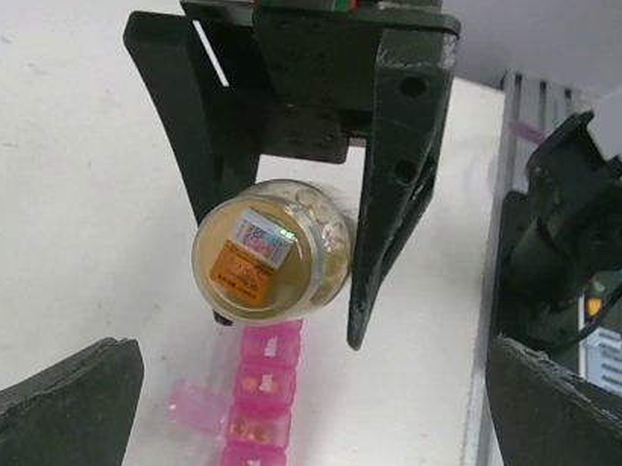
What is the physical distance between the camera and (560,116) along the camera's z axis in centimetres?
66.8

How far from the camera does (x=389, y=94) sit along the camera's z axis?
0.178 m

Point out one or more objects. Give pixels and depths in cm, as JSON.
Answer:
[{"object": "bottle", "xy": [273, 251], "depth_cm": 17.6}]

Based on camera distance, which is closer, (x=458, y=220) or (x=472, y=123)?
(x=458, y=220)

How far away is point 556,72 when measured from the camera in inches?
27.62

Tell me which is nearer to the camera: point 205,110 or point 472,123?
point 205,110

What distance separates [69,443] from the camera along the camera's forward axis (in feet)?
0.343

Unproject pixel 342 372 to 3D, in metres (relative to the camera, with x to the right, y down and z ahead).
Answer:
(0.022, 0.099, 0.416)

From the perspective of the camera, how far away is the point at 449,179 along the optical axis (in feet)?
1.854

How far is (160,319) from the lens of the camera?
1.381 ft

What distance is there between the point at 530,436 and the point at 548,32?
25.76 inches

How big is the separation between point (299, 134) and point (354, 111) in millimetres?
25

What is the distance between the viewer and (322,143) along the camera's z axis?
0.816 ft

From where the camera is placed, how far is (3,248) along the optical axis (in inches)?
17.28

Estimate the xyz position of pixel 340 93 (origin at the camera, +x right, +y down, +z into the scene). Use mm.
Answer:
(10, -48, 210)

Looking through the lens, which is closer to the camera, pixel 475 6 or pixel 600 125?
pixel 600 125

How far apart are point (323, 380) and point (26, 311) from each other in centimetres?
21.3

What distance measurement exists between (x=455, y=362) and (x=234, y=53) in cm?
30.5
